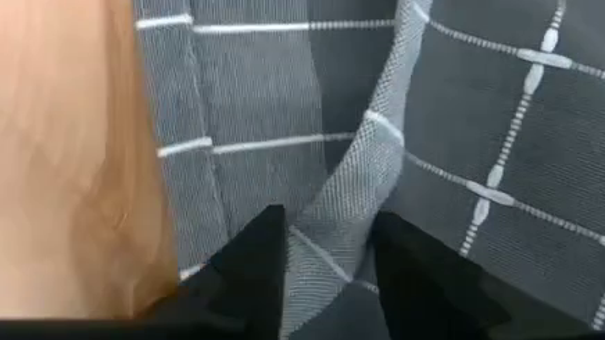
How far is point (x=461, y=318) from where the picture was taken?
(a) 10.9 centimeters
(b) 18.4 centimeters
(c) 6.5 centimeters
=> c
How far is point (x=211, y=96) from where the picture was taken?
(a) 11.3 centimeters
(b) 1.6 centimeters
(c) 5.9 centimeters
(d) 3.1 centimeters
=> a
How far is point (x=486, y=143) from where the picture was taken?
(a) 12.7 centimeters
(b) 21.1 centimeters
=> a
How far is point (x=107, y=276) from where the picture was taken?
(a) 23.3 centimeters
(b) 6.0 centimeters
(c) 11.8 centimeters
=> c
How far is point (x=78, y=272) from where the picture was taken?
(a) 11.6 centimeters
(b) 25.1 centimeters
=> a
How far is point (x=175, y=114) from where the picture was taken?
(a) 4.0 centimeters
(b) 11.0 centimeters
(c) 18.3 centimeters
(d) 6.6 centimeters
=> b
